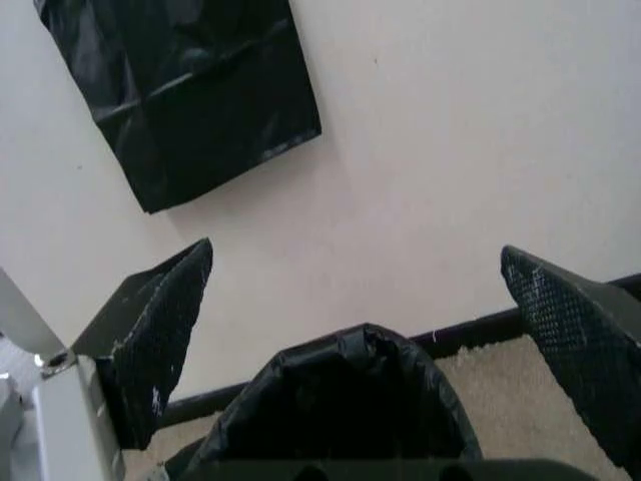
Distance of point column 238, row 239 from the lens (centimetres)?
~58.4 cm
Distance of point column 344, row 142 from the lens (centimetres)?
~49.7 cm
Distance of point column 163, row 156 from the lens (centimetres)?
~46.8 cm
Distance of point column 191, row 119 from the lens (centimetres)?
~44.8 cm
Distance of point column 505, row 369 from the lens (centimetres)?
~58.9 cm
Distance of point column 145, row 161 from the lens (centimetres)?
~47.7 cm
